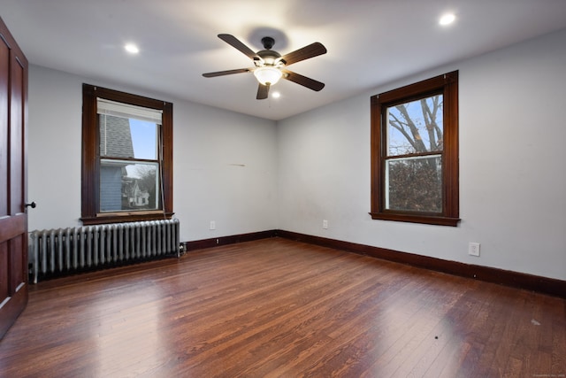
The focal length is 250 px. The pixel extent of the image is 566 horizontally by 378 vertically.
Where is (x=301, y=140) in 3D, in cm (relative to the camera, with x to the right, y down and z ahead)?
(35, -95, 488)

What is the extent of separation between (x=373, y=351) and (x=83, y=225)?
3642 mm

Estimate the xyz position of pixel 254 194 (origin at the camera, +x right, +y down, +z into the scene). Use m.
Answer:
(-0.58, 0.11, 5.02)

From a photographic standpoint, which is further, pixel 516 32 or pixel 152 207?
pixel 152 207

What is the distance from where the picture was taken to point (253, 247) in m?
4.36

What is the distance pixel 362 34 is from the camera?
93.7 inches

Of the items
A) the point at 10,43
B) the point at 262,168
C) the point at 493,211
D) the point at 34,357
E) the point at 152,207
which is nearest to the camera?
the point at 34,357

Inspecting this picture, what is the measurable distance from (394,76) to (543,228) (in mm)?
2329

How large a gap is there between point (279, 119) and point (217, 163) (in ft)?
5.54

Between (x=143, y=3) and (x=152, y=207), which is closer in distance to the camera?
(x=143, y=3)

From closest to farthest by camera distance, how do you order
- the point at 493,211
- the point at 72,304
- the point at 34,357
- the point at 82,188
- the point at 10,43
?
the point at 34,357, the point at 10,43, the point at 72,304, the point at 493,211, the point at 82,188

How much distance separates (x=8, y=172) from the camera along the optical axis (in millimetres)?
1802

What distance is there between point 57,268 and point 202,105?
119 inches

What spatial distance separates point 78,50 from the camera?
104 inches

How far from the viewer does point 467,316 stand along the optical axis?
6.53 ft

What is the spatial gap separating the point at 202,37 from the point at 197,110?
1970 millimetres

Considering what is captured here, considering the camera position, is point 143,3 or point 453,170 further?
point 453,170

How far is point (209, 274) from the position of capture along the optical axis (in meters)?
2.98

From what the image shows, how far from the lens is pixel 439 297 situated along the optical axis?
2.33 metres

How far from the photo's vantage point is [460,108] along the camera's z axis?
293 centimetres

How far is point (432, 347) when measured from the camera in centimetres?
160

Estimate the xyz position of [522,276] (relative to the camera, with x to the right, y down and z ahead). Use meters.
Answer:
(2.41, 0.88, 2.51)

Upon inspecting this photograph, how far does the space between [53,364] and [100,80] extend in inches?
131
